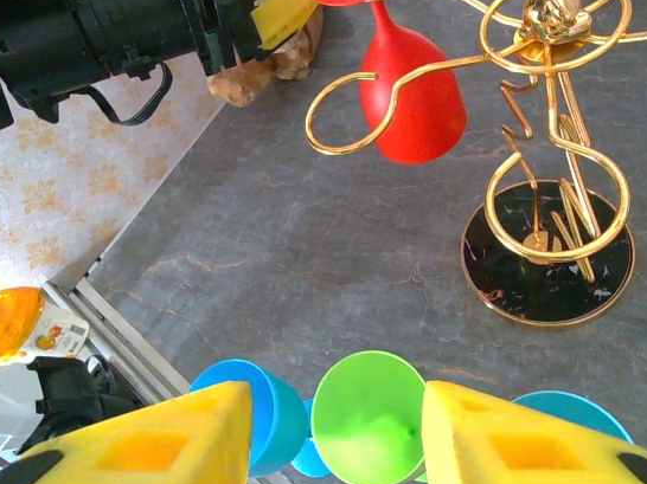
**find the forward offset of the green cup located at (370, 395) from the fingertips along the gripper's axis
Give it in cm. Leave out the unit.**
19.5

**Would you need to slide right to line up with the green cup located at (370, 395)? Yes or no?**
Yes.

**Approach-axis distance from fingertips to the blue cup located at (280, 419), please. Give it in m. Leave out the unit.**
0.165

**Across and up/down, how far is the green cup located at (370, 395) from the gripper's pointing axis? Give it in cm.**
right: 2.5 and down: 19.8

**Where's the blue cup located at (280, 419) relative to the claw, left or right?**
left

